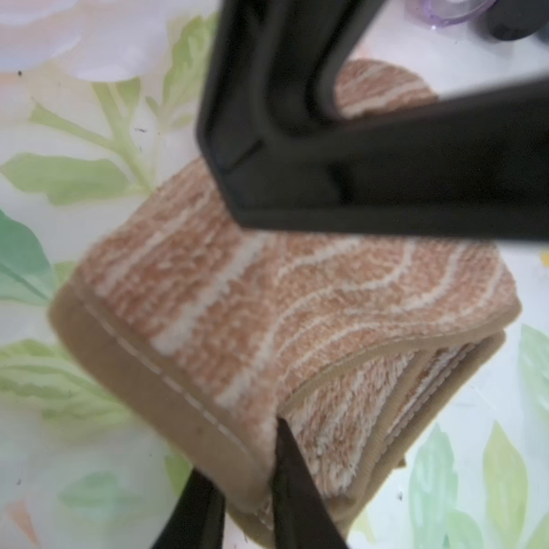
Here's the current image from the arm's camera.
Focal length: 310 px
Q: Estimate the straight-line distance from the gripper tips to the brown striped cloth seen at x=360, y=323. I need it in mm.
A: 47 mm
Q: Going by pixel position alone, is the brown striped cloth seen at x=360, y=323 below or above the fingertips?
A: above
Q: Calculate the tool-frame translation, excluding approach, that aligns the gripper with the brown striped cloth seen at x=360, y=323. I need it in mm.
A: 30 mm to the right / 35 mm up
